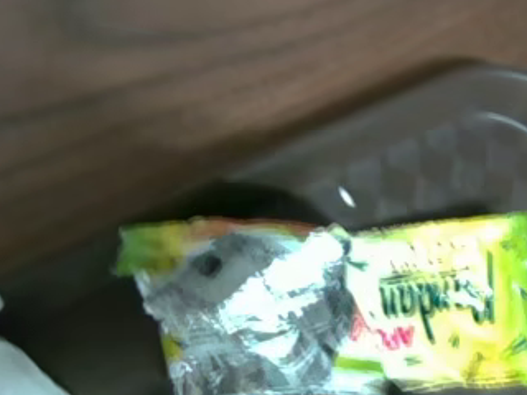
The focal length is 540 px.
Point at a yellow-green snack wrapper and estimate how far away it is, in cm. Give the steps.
Position in the image: (452, 275)
Endpoints: (437, 223), (454, 385)
Size in the image = √((454 - 437)² + (385 - 223)²) = 163 px
Real size ≈ 5.3 cm
Depth = focal length × real size / size in the image = 540 × 5.3 / 163 = 17.6 cm
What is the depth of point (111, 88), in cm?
19.0
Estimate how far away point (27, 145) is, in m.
0.181
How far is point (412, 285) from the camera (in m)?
0.174
